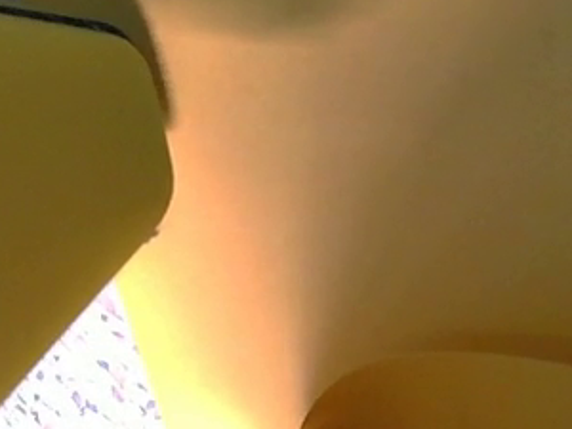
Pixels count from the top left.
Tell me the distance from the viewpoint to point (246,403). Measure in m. Point (246,403) sits about 0.10 m away.
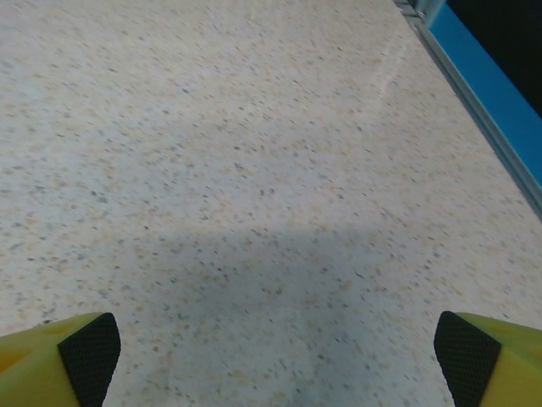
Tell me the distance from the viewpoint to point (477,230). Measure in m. Point (477,230) sits about 0.23 m away.
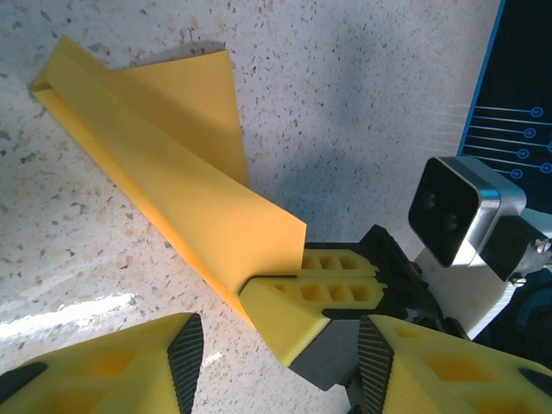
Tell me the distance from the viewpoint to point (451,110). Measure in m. Point (451,110) sits about 0.47 m away.
